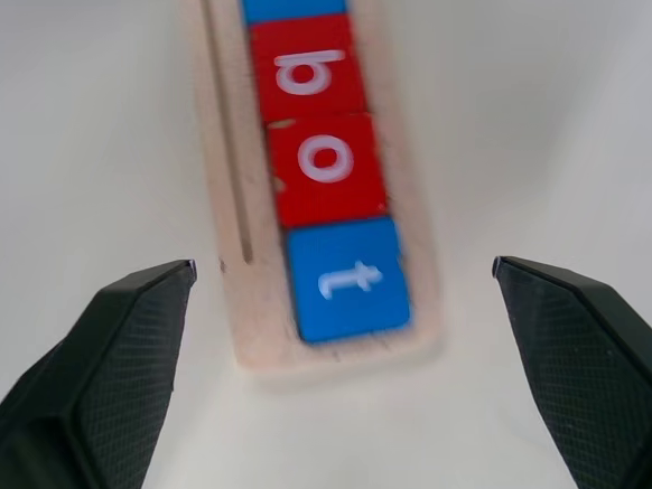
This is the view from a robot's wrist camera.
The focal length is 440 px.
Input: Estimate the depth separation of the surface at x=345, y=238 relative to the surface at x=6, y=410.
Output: Looks like 6.9 cm.
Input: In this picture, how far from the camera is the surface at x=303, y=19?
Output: Estimated at 13.3 cm.
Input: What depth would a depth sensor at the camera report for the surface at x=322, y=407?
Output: I'd say 13.0 cm.
